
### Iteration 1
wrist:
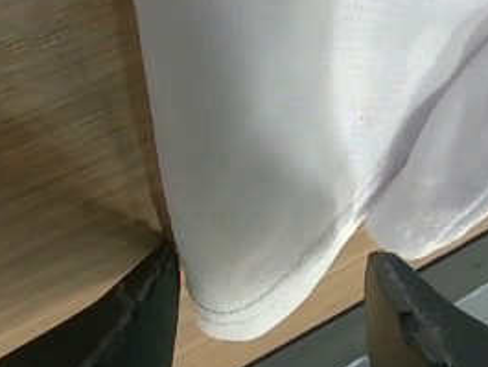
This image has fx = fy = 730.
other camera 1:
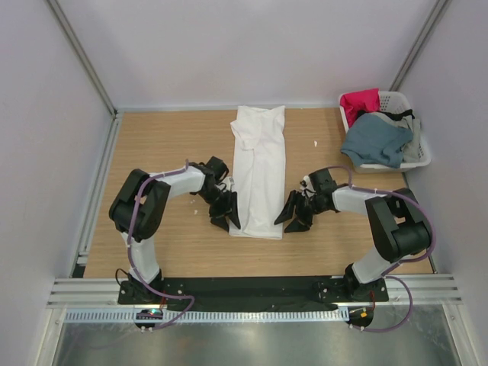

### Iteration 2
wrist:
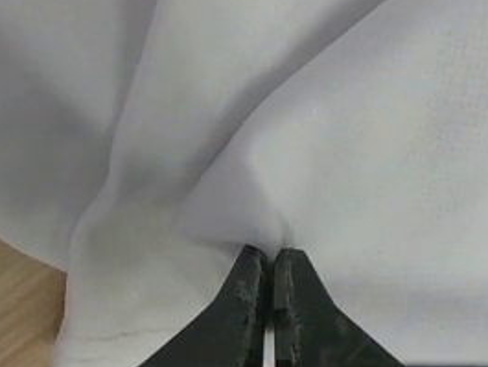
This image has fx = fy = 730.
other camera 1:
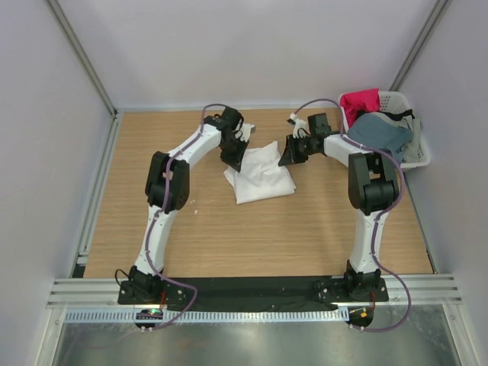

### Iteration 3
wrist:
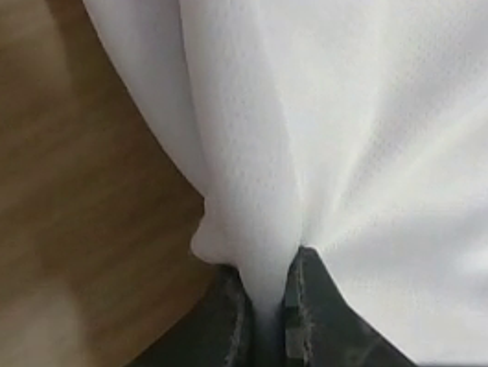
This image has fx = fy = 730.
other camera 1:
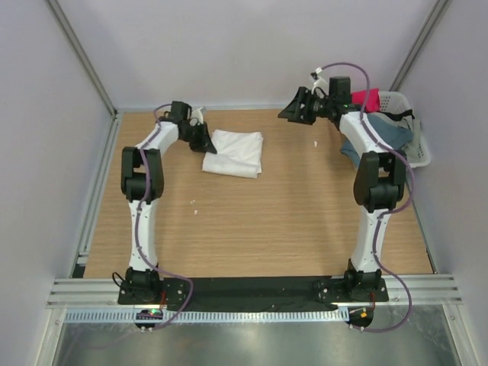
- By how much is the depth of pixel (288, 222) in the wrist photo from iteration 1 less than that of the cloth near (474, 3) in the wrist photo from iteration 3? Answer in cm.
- 3.1 centimetres.
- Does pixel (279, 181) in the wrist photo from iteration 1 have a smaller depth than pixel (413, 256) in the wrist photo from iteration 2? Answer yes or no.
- Yes.
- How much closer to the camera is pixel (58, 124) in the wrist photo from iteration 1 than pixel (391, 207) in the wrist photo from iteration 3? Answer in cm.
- 7.5 centimetres.
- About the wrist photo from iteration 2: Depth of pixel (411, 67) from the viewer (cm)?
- About 13.2 centimetres.
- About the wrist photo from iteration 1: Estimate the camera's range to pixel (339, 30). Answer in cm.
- About 9.9 centimetres.
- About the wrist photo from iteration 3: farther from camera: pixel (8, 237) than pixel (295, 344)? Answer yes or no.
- Yes.
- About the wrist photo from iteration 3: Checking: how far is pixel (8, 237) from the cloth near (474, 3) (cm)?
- About 11.4 centimetres.
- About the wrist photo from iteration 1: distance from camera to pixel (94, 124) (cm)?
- About 10.0 centimetres.
